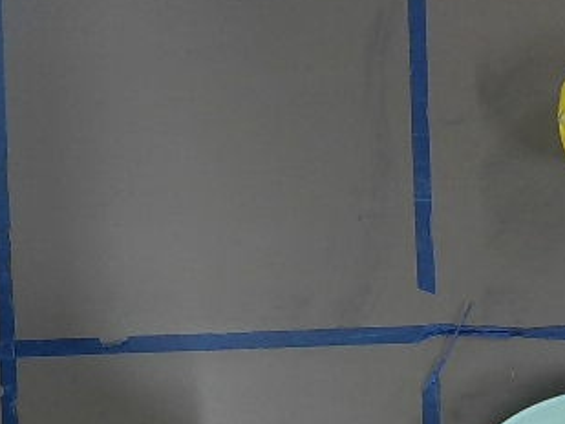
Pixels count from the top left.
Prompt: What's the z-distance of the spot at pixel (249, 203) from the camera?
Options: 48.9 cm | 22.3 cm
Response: 48.9 cm

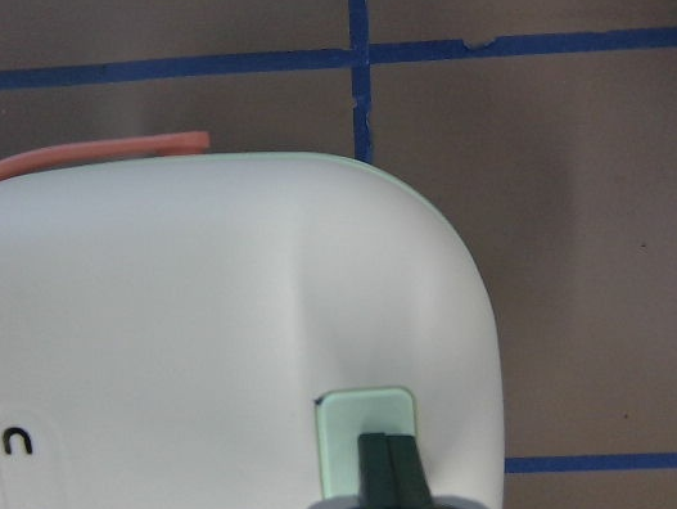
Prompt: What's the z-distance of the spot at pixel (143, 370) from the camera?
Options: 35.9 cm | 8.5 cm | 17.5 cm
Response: 17.5 cm

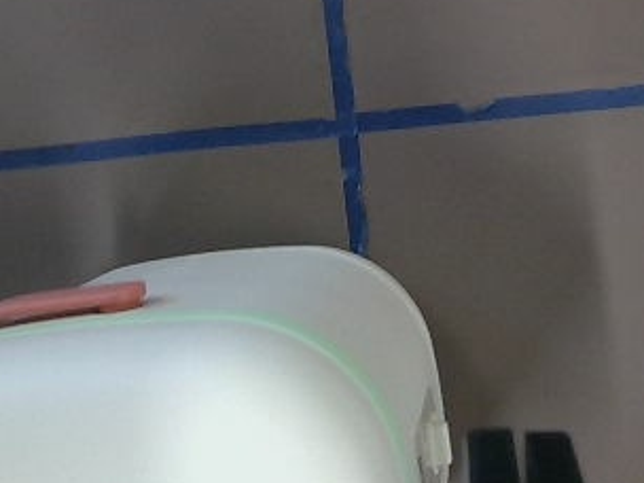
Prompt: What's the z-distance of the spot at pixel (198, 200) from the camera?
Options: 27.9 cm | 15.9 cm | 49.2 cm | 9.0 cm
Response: 49.2 cm

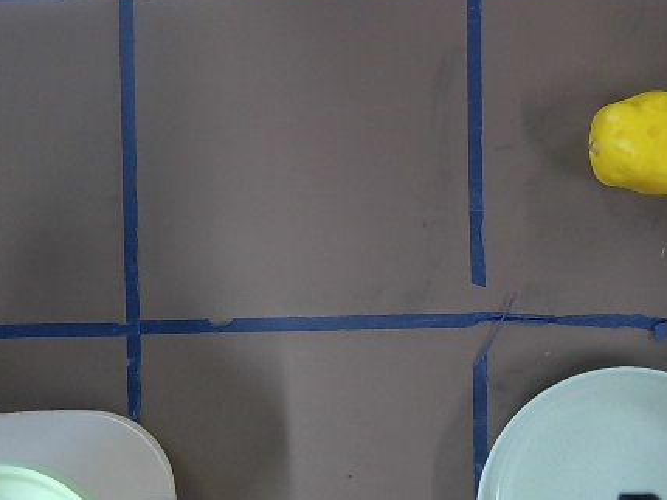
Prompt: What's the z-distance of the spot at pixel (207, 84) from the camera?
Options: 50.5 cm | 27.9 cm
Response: 50.5 cm

